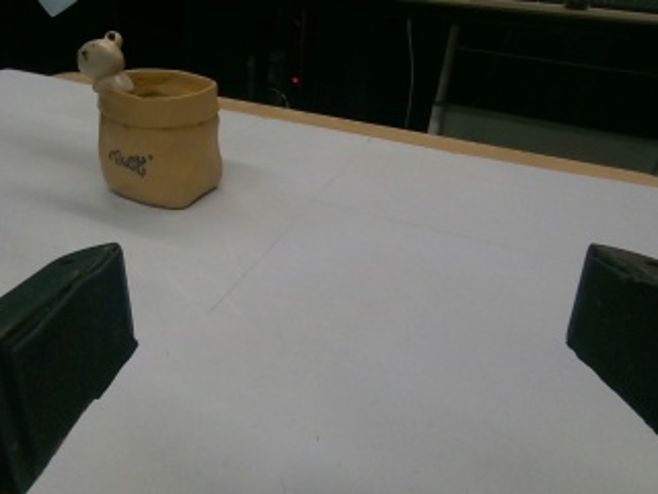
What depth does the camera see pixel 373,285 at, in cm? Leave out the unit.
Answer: 25.0
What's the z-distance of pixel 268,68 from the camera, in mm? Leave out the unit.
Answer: 1914
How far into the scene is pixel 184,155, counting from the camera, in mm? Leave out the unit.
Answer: 287
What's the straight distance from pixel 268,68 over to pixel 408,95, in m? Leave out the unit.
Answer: 0.637
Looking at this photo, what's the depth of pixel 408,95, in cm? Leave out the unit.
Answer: 168.0
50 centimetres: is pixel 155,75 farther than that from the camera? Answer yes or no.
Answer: no
